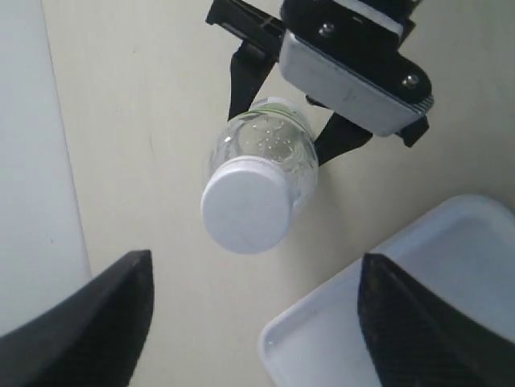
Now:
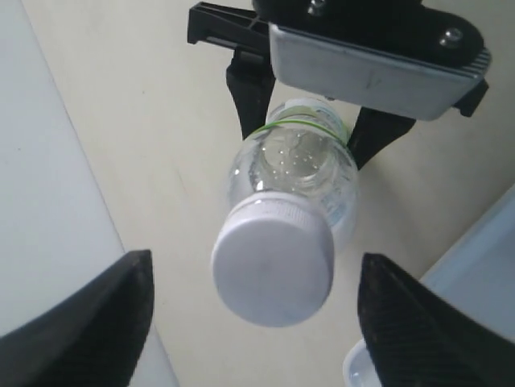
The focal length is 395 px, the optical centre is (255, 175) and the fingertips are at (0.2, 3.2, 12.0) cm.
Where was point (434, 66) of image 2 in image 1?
[394, 97]
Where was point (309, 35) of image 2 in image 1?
[315, 48]
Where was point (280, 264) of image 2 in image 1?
[256, 206]
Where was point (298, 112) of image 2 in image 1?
[279, 108]
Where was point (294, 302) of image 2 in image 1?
[261, 237]
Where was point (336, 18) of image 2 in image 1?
[336, 42]
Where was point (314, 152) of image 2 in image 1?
[291, 139]
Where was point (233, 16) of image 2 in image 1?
[249, 12]
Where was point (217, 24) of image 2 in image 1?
[235, 15]
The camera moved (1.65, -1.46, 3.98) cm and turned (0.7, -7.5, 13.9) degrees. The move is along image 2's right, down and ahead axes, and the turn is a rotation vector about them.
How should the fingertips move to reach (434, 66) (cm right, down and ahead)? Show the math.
Same point in image 1: (394, 97)
Lens distortion: small
Without the rotation = (394, 97) rotated by (-0.7, 7.5, -13.9) degrees = (430, 59)
Parallax in y = 59 − 66 = -7 px, too small to triangulate
Depth ≈ 11.7 cm
Right of the camera = (x − centre x) × depth ÷ focal length = (434 − 255) × 11.7 ÷ 395 = 5.3 cm
Down from the camera = (y − centre y) × depth ÷ focal length = (66 − 175) × 11.7 ÷ 395 = -3.2 cm
Offset = (right, down, depth) − fingertips = (5.3, -3.2, 11.7) − (0.2, 3.2, 12.0) = (5.1, -6.4, -0.3) cm
If I closed now, would that point be between the fingertips? no
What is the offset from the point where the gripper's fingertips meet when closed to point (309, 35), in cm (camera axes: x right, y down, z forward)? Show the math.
Same point in image 1: (315, 48)
Lens distortion: small
Without the rotation = (315, 48) rotated by (-0.7, 7.5, -13.9) degrees = (336, 33)
Parallax in x = 336 − 309 = 27 px
Pixels from centre = 336 − 255 = 81 px
Depth = (focal length × move right − pixels from centre × move ahead) ÷ parallax = (395 × 1.65 − 81 × 3.98) ÷ 27 = (651.75 − 322.38) ÷ 27 = 329.37 ÷ 27 = 12.2 cm
Right of the camera = (x − centre x) × depth ÷ focal length = (309 − 255) × 12.2 ÷ 395 = 1.7 cm
Down from the camera = (y − centre y) × depth ÷ focal length = (35 − 175) × 12.2 ÷ 395 = -4.3 cm
Offset = (right, down, depth) − fingertips = (1.7, -4.3, 12.2) − (0.2, 3.2, 12.0) = (1.5, -7.5, 0.2) cm
If I closed now, would that point be between the fingertips? no
